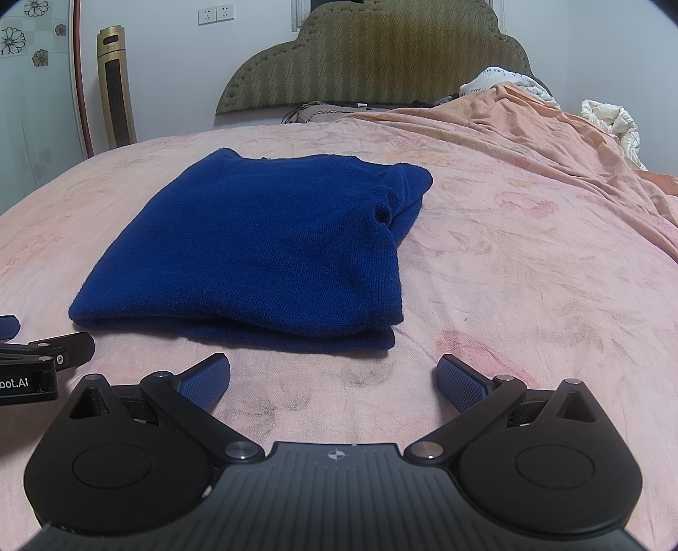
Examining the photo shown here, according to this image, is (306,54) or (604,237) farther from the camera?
(306,54)

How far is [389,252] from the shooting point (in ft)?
0.52

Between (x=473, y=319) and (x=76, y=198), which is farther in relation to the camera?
(x=76, y=198)

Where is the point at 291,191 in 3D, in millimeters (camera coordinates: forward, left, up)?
(236, 34, 71)

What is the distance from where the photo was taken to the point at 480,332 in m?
0.16

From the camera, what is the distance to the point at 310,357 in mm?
150

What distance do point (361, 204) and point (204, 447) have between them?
0.512ft

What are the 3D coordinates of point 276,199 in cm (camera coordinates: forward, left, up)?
(22.8, 4.4, 6.3)

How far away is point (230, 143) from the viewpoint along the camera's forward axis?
0.55 m

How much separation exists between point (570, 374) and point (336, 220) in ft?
0.53

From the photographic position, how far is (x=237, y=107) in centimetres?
129.4

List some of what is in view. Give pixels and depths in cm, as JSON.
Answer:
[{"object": "rumpled orange blanket", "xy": [542, 126], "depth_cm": 56.1}]

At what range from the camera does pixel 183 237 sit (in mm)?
199

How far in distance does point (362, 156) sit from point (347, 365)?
0.36 meters

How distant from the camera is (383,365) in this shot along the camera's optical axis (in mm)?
147

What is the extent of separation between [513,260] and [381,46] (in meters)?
1.54

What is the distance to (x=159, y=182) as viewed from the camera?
0.39 meters

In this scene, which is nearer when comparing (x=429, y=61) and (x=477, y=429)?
(x=477, y=429)
